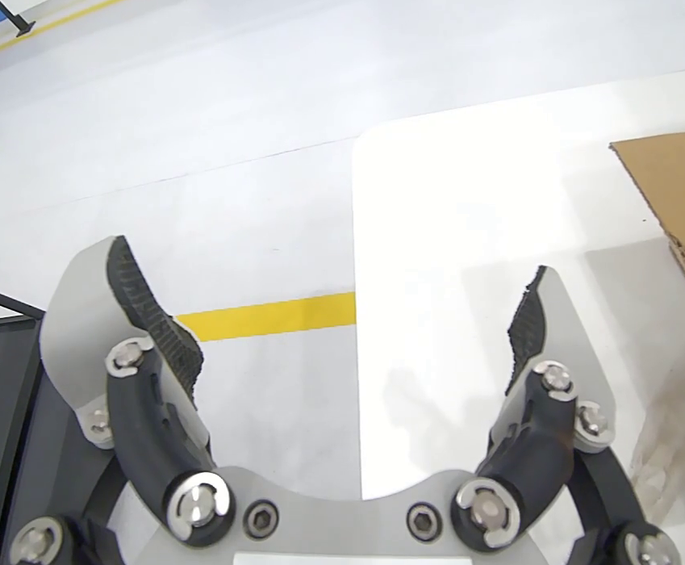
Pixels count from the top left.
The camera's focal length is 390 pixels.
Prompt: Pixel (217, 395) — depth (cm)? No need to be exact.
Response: That's 108 centimetres.

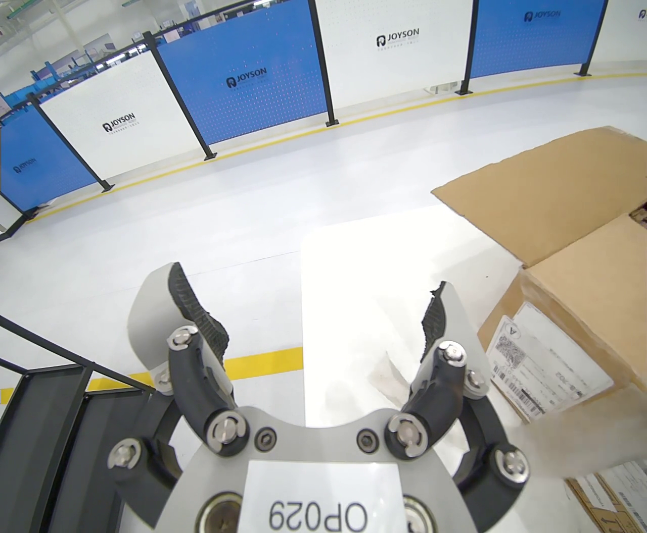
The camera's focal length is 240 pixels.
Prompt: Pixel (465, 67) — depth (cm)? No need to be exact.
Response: That's 227 centimetres.

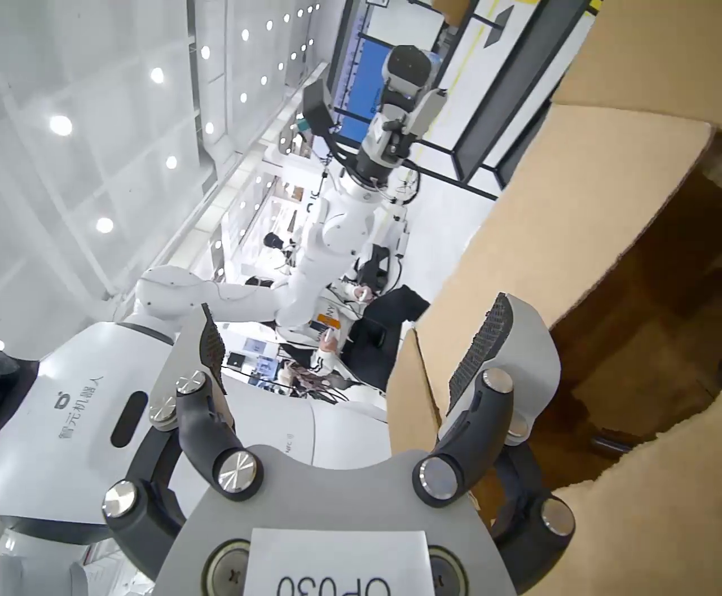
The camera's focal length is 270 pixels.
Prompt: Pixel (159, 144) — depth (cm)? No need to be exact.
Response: That's 404 centimetres.

